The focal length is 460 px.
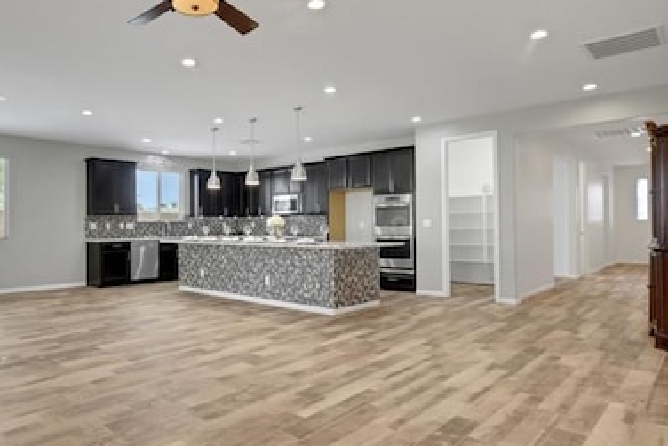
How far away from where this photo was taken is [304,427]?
8.49ft

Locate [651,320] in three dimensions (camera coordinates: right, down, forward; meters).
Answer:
(3.08, 0.97, 5.15)

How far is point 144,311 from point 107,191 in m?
3.69

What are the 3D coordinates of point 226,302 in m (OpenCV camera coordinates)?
(-1.60, 1.16, 6.56)

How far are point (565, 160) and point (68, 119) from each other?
8.90 meters

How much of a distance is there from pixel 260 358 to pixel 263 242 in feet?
9.27

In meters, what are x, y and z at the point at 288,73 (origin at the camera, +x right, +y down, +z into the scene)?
(-0.50, -1.53, 4.75)

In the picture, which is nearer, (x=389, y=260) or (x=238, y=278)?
(x=238, y=278)

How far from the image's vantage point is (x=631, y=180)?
12.7m

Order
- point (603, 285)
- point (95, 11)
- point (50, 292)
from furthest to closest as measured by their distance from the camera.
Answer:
point (603, 285) > point (50, 292) > point (95, 11)

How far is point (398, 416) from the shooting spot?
2796 millimetres

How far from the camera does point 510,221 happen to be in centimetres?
692

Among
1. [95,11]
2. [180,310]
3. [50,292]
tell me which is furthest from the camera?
[50,292]

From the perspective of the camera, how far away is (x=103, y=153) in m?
8.55

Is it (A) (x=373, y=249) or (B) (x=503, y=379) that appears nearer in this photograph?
(B) (x=503, y=379)

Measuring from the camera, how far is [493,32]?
159 inches

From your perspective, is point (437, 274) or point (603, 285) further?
point (603, 285)

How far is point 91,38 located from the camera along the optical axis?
3.55m

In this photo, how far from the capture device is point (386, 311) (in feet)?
20.0

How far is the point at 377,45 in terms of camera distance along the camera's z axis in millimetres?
4137

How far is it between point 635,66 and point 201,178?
7815mm

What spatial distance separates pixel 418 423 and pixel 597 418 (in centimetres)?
106

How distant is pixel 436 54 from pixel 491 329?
285cm
